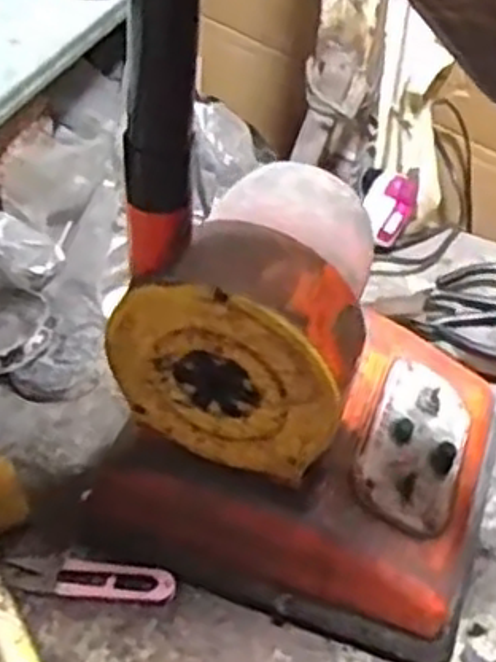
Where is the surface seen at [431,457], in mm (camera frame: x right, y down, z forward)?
(114, 76, 587)

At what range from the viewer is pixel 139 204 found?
0.459m

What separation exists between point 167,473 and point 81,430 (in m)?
0.126

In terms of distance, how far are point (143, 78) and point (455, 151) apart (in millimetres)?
506

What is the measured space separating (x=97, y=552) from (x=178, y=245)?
0.233m

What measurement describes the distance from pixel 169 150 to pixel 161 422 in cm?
17.1

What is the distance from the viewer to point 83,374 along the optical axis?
2.267 feet

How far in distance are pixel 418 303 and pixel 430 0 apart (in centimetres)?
40.6

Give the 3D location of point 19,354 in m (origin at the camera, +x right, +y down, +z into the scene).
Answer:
(-0.161, 0.014, 0.679)

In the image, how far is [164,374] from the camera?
50.9 centimetres

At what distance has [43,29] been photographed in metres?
0.682

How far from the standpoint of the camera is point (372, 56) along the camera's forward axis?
71.3 cm

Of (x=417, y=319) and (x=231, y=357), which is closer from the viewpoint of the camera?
(x=231, y=357)

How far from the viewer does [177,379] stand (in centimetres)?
50.6

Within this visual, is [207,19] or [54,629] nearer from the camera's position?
[54,629]

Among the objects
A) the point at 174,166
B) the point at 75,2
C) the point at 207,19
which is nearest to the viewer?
the point at 174,166

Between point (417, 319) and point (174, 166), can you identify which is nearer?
point (174, 166)

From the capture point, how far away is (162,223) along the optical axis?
46.4cm

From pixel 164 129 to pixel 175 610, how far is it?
306mm

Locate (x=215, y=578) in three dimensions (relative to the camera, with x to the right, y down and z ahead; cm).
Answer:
(-1.9, 14.7, 59.7)

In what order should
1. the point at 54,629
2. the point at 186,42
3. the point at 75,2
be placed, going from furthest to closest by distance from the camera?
the point at 75,2 > the point at 54,629 > the point at 186,42

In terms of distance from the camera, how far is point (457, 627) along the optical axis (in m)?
0.589

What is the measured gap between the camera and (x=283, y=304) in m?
0.458
